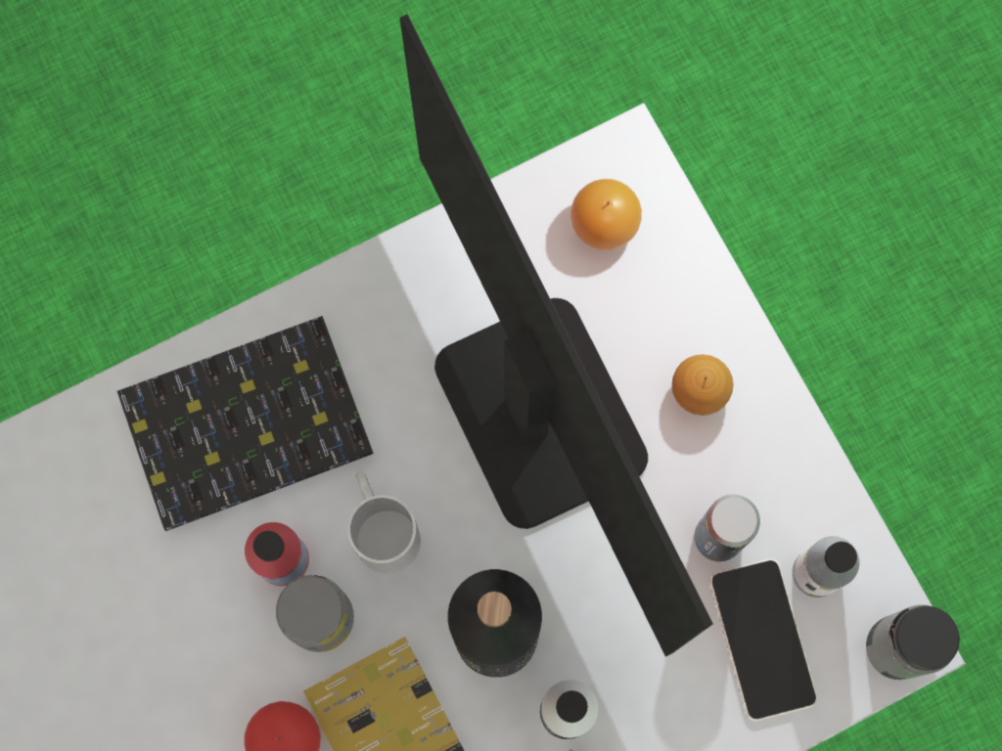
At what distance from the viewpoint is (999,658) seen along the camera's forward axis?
2480mm

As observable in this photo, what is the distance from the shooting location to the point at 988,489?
253.3 centimetres

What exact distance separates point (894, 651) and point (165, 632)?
2.472 feet

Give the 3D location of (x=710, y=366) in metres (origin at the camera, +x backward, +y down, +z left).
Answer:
(-1.869, -0.010, -0.222)

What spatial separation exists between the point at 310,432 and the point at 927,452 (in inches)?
41.08

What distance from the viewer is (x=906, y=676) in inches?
70.39

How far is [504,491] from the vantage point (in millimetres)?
1889

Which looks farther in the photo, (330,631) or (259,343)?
(259,343)

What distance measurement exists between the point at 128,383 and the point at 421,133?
0.437 metres

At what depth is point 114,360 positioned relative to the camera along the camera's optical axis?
8.462ft

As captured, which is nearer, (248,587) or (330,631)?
(330,631)

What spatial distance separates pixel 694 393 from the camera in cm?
186.5

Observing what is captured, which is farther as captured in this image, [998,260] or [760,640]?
[998,260]

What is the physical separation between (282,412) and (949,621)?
727 millimetres

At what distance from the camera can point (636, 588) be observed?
69.15 inches

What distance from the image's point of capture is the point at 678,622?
1.566 m

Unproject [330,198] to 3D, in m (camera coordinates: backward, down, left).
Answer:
(-2.633, -0.265, 0.255)
